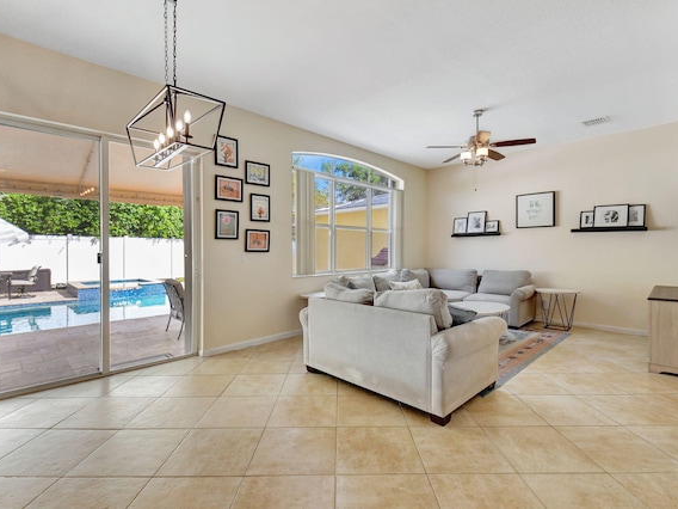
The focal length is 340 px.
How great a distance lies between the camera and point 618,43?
2744 millimetres

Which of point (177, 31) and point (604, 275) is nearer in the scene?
point (177, 31)

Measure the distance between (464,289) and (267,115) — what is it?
4376 mm

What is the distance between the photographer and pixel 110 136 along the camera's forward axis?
338 centimetres

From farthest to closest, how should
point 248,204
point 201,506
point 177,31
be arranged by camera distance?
point 248,204
point 177,31
point 201,506

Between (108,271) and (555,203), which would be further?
(555,203)

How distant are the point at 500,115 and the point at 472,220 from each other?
255cm

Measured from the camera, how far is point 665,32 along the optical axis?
259cm

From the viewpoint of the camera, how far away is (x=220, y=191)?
4032 mm

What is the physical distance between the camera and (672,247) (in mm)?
4501

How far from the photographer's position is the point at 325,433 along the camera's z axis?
2.28 m

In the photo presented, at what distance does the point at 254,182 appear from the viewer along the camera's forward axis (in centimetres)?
438

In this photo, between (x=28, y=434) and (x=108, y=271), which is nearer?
(x=28, y=434)

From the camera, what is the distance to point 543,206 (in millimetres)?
5585

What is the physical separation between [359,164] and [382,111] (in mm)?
1800

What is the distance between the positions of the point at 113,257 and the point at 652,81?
5.76m

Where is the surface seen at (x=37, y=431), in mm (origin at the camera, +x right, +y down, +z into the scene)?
(-2049, 1206, 2339)

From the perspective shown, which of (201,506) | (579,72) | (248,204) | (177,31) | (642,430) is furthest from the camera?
(248,204)

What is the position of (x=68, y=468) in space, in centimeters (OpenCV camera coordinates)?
(-153, 121, 194)

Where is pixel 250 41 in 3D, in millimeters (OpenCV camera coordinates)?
(-735, -1768, 2812)

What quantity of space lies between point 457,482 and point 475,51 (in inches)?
128

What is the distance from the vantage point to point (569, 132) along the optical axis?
485 cm

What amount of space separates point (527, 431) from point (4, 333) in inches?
171
